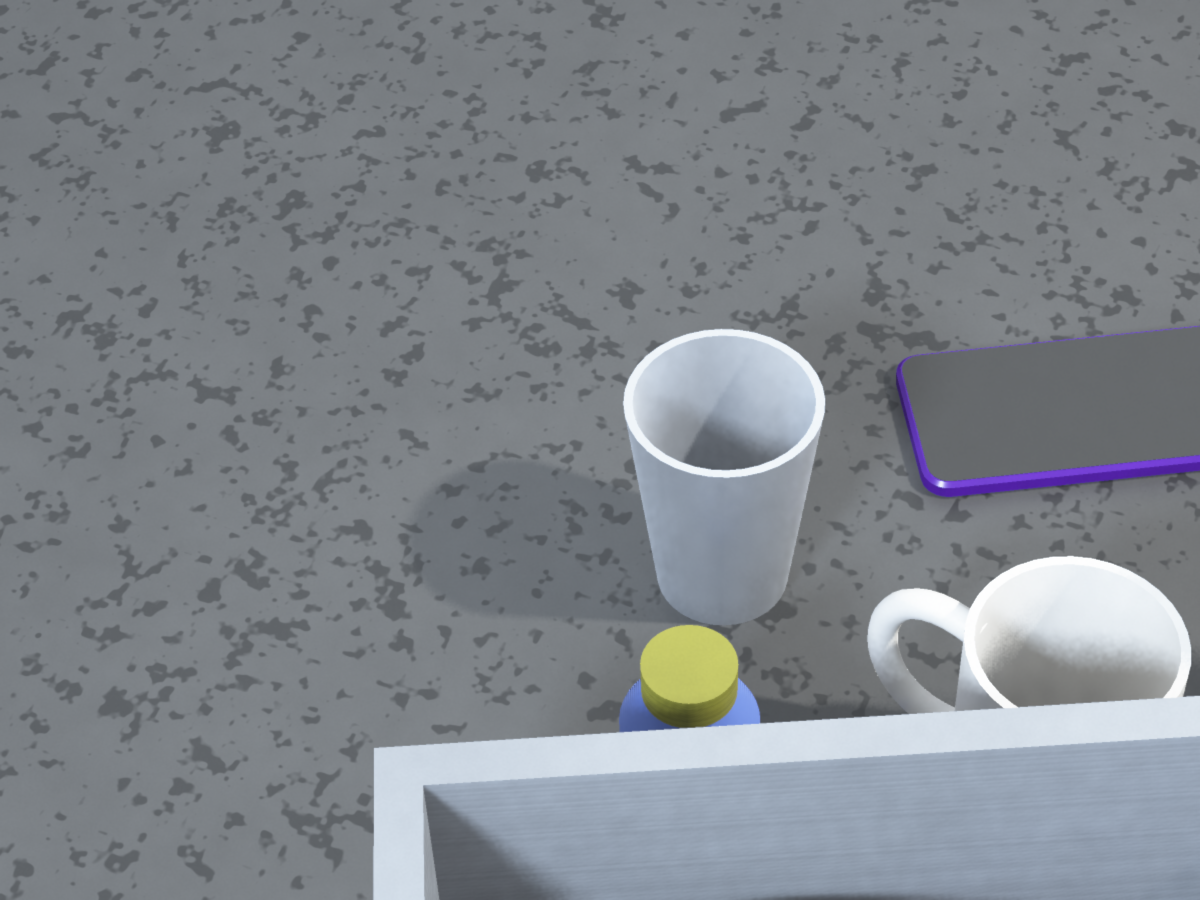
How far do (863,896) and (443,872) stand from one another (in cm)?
13.0

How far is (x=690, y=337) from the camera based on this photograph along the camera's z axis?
879mm

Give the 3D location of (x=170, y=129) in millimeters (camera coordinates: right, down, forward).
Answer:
(-184, -137, 1098)

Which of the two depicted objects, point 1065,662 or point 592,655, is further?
point 592,655

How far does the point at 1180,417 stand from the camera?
37.82 inches

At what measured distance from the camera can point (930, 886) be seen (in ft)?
2.566

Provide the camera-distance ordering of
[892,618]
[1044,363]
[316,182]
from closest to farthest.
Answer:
[892,618], [1044,363], [316,182]

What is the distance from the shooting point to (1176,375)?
0.975 m

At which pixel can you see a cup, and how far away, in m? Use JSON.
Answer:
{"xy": [723, 425], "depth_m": 0.907}

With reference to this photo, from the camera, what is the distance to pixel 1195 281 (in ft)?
3.345

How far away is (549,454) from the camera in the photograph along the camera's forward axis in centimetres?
96.9

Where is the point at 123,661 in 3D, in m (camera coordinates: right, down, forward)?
(-0.169, 0.075, 0.909)

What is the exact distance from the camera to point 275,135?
1.094 metres

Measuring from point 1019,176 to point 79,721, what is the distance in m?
0.446

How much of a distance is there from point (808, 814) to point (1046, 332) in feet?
1.043

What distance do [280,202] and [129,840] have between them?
313 millimetres

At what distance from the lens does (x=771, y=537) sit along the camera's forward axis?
0.874 m

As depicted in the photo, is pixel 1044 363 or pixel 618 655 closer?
pixel 618 655
